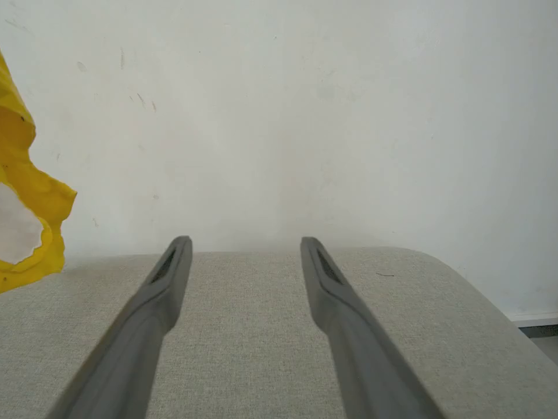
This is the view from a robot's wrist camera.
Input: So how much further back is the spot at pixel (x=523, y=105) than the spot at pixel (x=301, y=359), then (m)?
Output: By about 0.222 m.
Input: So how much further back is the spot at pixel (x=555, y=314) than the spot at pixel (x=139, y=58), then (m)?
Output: By about 0.291 m.
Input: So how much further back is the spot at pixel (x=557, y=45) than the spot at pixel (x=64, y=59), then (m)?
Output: By about 0.061 m.
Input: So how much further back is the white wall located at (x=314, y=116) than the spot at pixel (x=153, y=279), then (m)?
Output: By about 0.353 m.
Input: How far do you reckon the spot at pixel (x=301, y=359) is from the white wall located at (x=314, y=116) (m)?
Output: They're about 0.330 m apart.
